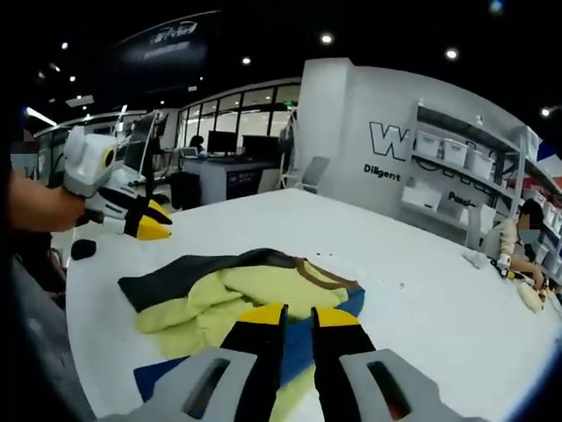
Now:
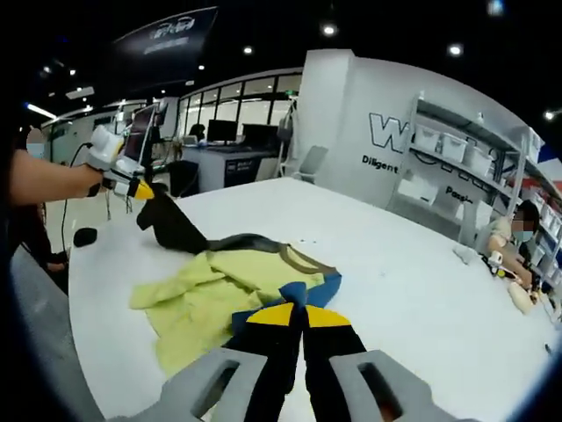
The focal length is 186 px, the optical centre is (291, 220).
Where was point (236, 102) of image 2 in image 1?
[235, 113]
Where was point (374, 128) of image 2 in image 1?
[375, 137]
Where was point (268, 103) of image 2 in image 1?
[267, 114]
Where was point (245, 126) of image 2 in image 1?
[245, 137]
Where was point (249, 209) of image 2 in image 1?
[258, 222]
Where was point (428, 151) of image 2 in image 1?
[429, 157]
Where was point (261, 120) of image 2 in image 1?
[260, 131]
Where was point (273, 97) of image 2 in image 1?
[272, 108]
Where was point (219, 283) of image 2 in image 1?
[235, 303]
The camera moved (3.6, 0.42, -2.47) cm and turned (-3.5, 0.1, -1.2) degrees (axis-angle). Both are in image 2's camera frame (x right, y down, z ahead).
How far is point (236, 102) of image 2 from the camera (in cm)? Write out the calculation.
In image 1: (235, 113)
Lens distortion: too large to triangulate
Depth ~ 373.7 cm
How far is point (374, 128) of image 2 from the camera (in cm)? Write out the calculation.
In image 1: (375, 137)
Lens distortion: too large to triangulate
Depth ~ 212.9 cm
